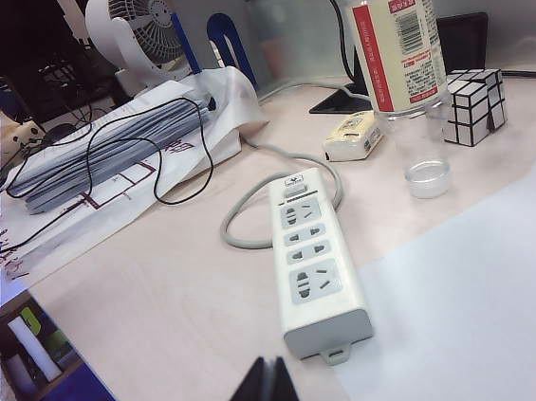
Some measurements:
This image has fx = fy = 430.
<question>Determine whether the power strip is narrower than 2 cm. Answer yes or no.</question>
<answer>No.</answer>
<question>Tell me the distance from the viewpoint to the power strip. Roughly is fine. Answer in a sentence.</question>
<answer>Relative to the camera, the power strip sits at a depth of 31 cm.</answer>
